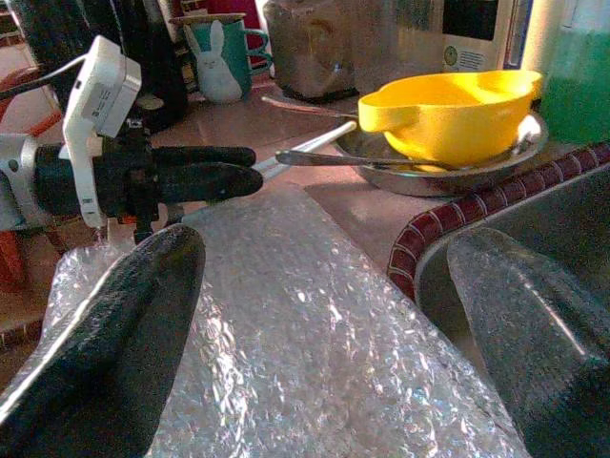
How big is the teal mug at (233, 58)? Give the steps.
Physical size ~ 9.3 cm
Edges: (196, 65), (265, 53)
Apparent size = sqrt((265 - 196)**2 + (65 - 53)**2) = 70 px
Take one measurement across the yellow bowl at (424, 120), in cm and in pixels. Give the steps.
Physical size ~ 11.1 cm
Edges: (360, 124), (526, 115)
Apparent size = sqrt((526 - 360)**2 + (124 - 115)**2) = 166 px
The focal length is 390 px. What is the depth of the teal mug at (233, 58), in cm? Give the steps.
Distance = focal length * physical size / apparent size = 390 * 9.3 / 70 = 51.8 cm
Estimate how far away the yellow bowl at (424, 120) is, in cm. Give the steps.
Distance = focal length * physical size / apparent size = 390 * 11.1 / 166 = 26.1 cm
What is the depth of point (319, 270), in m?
0.20
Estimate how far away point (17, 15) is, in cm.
39.2
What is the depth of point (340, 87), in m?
0.46
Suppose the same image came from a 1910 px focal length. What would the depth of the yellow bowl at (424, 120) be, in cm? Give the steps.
Distance = focal length * physical size / apparent size = 1910 * 11.1 / 166 = 127.7 cm
